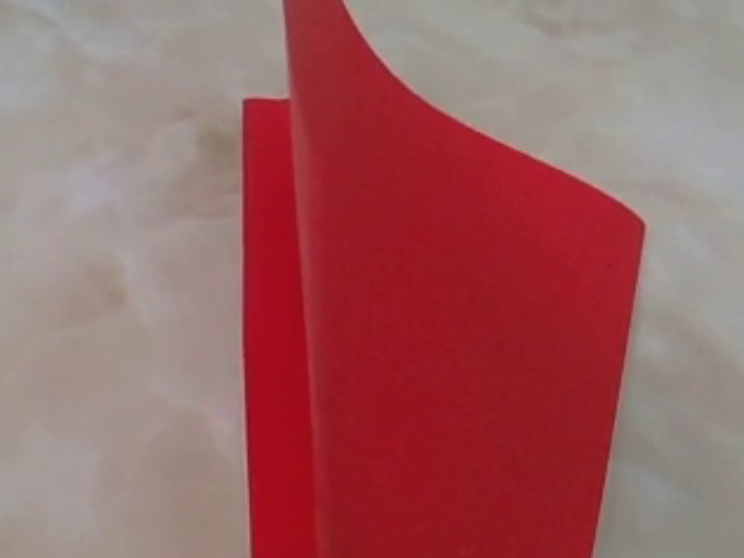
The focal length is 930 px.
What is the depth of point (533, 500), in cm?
14.4
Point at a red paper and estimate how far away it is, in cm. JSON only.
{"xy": [432, 462], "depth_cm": 14.6}
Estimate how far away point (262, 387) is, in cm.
15.2
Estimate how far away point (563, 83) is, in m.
0.188
